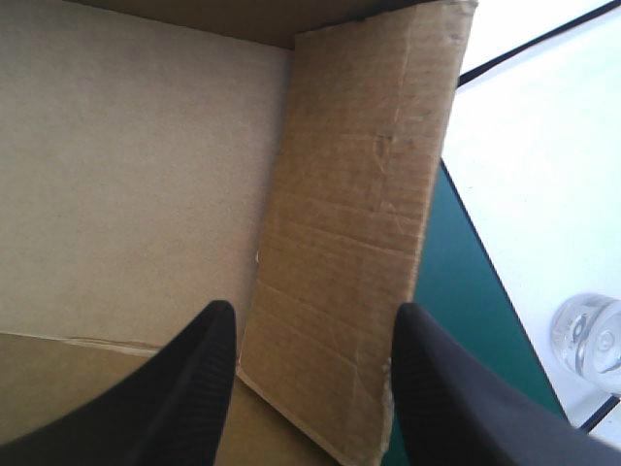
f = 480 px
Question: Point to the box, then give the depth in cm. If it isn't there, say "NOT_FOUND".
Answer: (137, 175), 26.7 cm

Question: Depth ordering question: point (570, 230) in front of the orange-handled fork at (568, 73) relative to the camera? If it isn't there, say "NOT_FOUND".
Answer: NOT_FOUND

